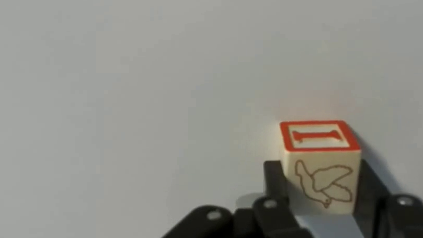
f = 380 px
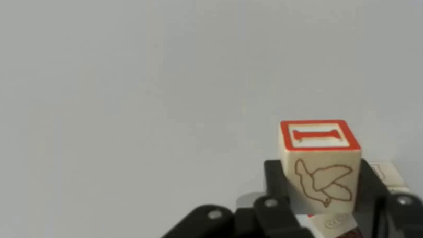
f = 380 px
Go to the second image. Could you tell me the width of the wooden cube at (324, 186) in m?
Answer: about 0.029 metres
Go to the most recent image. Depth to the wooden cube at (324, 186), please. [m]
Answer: about 0.149 metres
